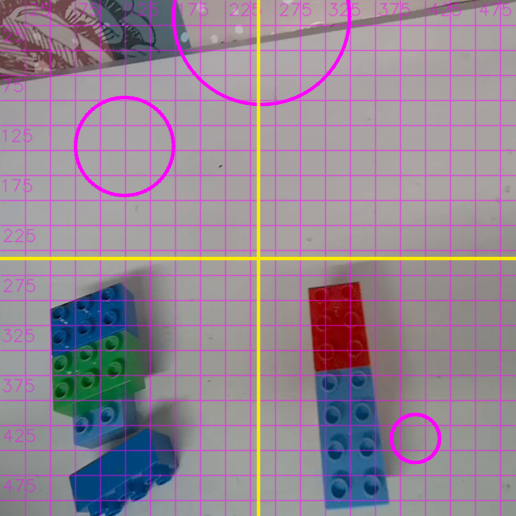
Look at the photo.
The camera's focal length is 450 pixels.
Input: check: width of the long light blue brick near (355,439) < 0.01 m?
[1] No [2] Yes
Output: 1
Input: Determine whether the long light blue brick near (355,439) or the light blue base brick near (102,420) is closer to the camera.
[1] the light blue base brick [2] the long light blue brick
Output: 2
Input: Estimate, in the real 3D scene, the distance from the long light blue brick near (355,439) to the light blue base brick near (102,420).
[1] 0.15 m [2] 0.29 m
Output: 1
